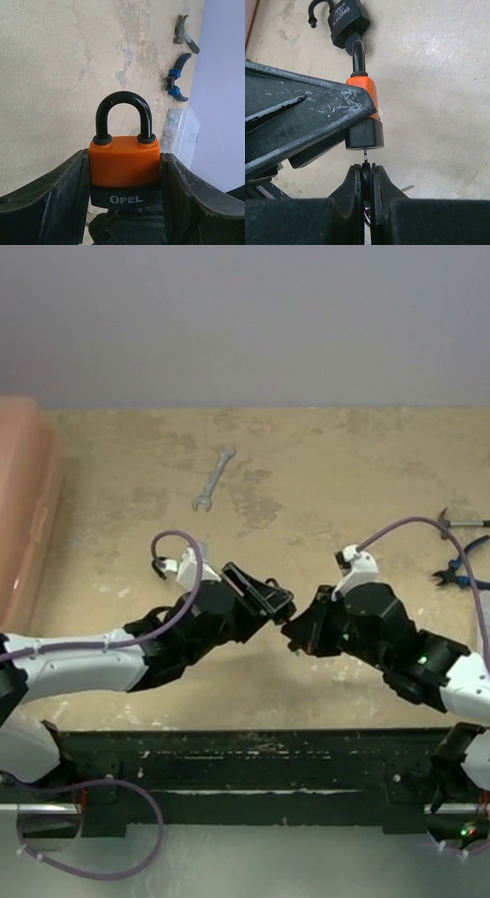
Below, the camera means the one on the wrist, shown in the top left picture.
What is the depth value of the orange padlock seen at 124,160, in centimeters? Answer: 12.8 cm
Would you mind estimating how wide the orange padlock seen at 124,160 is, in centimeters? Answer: 4.0 cm
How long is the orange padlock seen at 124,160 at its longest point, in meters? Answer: 0.069 m
